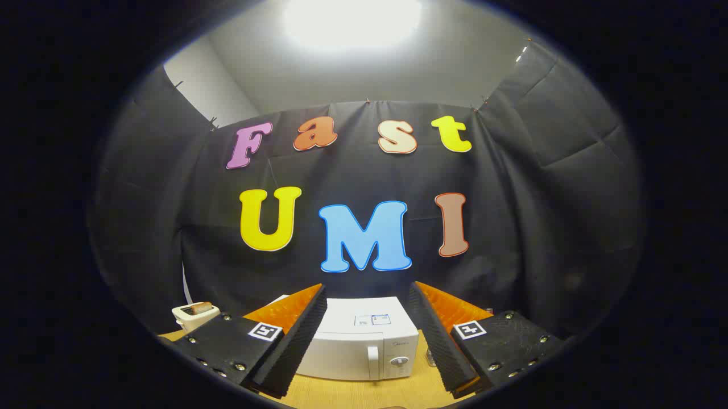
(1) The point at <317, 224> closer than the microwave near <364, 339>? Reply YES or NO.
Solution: NO
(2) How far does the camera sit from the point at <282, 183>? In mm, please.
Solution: 720
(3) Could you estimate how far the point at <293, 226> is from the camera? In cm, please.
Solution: 66.7
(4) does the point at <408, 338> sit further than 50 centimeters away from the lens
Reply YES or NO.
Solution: NO
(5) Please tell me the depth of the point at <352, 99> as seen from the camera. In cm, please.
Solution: 185.3
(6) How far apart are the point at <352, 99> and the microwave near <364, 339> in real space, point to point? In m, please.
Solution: 2.436
